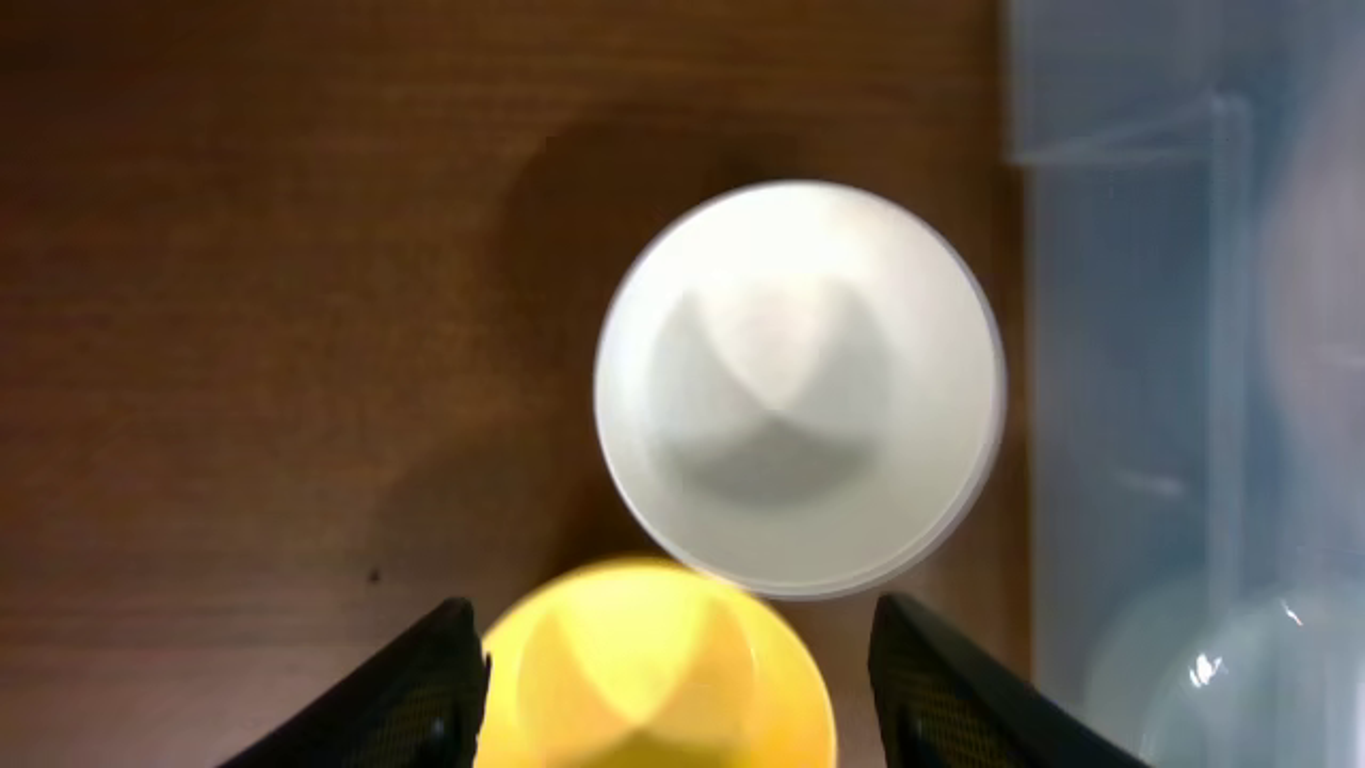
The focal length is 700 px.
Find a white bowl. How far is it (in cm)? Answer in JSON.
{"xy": [798, 380], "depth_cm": 24.5}
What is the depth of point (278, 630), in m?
0.239
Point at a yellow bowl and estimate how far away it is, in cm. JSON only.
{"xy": [655, 673], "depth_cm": 24.9}
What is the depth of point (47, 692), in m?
0.235
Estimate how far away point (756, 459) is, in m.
0.246
